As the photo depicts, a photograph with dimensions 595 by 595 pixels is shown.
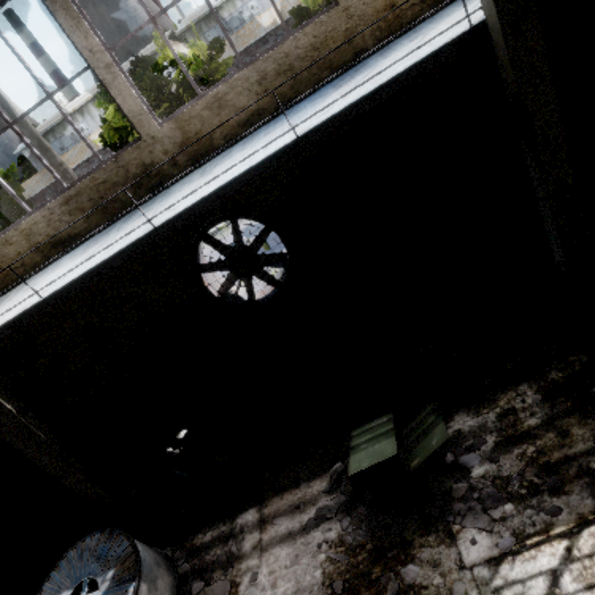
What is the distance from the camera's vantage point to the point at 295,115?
9.19 m

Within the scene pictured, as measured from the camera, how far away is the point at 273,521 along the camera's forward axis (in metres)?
7.54

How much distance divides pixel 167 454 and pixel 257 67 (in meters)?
7.60

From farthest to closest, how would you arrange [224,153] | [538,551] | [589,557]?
[224,153] > [538,551] > [589,557]

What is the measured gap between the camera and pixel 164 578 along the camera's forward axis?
7.07 m

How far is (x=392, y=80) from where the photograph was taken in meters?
7.46

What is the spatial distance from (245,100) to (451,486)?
296 inches

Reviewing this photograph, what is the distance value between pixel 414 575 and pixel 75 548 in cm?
538

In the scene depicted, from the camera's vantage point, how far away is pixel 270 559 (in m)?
6.96

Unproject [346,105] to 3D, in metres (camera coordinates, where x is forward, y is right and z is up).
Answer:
(7.60, 0.71, 2.60)

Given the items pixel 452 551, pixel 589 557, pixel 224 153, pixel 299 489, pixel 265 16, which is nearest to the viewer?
pixel 589 557

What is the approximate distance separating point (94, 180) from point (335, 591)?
8.52m

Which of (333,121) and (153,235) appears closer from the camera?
(333,121)

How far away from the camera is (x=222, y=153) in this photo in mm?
10243

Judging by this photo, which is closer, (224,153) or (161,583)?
(161,583)

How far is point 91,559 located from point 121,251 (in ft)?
15.6

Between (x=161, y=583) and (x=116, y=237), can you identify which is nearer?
(x=161, y=583)

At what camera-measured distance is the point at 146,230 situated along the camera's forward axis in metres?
8.38

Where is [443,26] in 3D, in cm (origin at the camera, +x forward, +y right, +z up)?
(826, 222, 396)

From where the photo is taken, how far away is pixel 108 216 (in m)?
10.7

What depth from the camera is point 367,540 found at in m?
6.35

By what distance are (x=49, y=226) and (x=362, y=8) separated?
23.1ft

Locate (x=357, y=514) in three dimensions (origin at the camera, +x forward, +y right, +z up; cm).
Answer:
(676, 85, -309)
